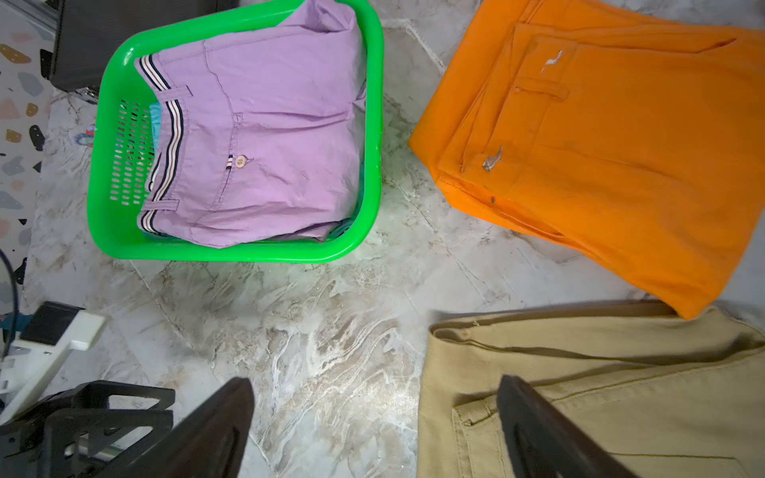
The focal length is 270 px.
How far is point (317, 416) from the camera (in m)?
0.340
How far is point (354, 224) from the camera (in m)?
0.254
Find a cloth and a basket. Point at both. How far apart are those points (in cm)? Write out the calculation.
Cloth: pixel (588, 132), depth ≈ 27.1 cm
Basket: pixel (123, 150), depth ≈ 34.5 cm
Difference in the image plane ≈ 54.1 cm
Depth difference = 34.5 − 27.1 = 7.4 cm
Distance = √(difference in the image plane² + depth difference²) = √(54.1² + 7.4²) = 54.6 cm
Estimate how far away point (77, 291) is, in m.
0.457
